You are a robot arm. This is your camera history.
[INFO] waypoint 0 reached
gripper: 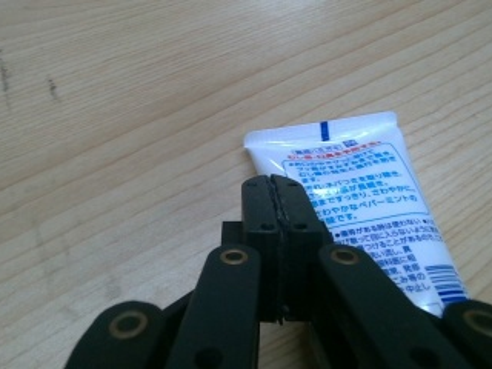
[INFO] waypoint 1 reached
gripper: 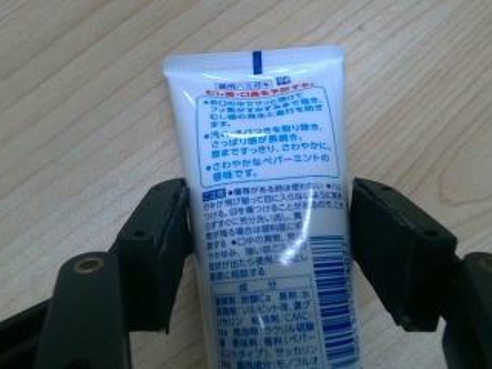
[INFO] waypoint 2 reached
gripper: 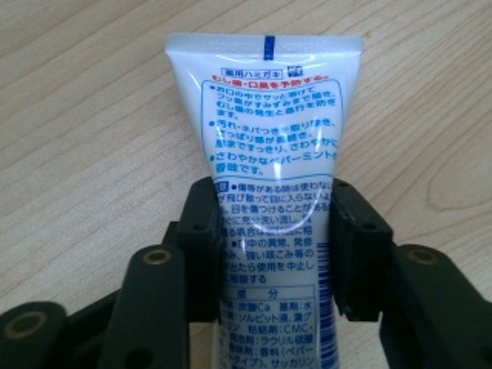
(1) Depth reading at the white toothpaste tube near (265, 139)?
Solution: 87 mm
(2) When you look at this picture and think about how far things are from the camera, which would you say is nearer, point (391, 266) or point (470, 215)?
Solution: Point (391, 266)
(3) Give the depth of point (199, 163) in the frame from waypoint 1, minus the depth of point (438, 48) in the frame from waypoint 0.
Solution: -71 mm
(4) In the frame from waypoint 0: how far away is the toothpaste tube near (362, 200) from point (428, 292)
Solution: 30 mm
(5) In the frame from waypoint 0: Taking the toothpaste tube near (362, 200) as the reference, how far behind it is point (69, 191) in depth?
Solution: 30 mm
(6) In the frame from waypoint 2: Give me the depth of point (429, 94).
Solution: 130 mm
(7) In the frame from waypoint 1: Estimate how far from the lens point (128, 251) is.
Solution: 67 mm
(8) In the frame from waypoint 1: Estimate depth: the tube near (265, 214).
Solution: 84 mm
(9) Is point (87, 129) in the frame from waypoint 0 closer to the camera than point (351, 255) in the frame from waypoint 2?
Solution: No
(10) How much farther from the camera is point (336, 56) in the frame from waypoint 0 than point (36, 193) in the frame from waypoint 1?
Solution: 44 mm
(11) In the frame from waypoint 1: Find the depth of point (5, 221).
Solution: 114 mm
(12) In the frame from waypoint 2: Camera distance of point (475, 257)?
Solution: 124 mm
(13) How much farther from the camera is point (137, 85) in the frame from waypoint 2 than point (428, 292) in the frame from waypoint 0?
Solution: 35 mm
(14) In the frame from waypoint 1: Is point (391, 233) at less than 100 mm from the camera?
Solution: Yes
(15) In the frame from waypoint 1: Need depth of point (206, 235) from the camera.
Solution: 86 mm
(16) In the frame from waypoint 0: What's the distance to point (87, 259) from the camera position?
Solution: 121 mm
